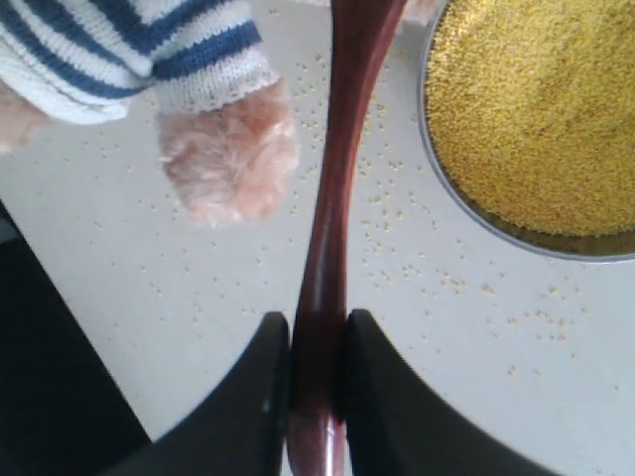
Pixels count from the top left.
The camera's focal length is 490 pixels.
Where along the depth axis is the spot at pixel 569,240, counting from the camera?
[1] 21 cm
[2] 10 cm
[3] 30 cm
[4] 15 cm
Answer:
[1] 21 cm
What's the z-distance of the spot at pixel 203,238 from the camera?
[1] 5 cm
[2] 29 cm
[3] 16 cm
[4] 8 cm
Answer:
[2] 29 cm
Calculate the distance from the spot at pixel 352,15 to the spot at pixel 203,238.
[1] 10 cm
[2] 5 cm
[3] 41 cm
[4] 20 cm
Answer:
[4] 20 cm
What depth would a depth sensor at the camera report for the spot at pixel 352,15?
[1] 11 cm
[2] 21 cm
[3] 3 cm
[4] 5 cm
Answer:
[1] 11 cm
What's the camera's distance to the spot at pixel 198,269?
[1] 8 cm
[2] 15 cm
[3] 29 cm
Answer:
[3] 29 cm
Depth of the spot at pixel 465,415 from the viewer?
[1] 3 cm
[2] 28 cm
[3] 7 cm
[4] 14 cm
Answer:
[2] 28 cm
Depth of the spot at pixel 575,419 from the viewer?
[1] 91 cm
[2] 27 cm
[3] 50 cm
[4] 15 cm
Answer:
[2] 27 cm
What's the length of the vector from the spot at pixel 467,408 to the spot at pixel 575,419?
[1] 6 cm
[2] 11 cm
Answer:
[1] 6 cm
